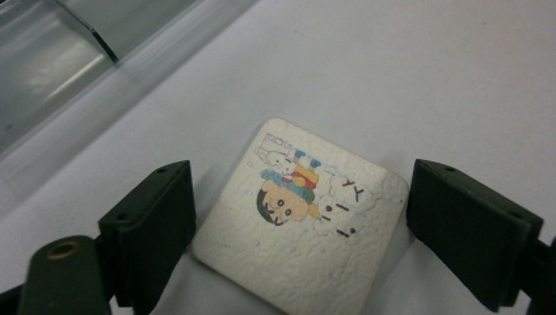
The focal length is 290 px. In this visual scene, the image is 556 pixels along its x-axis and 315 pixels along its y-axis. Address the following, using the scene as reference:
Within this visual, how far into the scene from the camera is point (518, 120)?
0.128 meters

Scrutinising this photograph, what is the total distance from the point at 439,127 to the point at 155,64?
0.137 metres

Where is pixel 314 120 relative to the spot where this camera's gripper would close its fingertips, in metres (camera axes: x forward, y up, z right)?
(0.014, 0.024, 0.006)

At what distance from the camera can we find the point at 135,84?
13.4 cm

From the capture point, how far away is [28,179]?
0.117 m

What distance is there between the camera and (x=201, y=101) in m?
0.132

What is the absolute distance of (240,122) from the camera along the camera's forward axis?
0.128 metres

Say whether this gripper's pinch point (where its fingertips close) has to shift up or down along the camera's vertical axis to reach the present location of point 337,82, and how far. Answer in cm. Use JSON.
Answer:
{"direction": "up", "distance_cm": 4.3}

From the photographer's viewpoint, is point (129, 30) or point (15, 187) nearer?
point (15, 187)

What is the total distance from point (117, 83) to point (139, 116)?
22 mm

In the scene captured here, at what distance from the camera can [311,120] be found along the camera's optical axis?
0.128 m

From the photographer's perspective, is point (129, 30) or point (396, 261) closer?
point (396, 261)

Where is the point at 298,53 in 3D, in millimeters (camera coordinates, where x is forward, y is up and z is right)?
(141, 52, 10)

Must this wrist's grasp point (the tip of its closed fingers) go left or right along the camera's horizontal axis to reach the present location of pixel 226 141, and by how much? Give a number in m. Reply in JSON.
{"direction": "left", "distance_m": 0.032}

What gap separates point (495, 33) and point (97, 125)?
20.0 centimetres

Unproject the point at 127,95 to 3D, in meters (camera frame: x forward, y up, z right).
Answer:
(0.132, 0.029, -0.070)

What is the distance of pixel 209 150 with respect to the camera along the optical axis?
123mm

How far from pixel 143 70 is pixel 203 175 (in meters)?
0.063

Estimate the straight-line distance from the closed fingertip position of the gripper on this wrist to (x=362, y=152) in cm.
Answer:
3.0

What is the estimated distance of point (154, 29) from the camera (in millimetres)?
145

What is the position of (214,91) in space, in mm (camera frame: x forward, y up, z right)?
(134, 31, -30)

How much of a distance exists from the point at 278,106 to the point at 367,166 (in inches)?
1.87

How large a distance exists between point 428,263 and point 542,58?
123 mm

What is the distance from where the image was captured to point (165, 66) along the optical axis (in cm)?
13.8
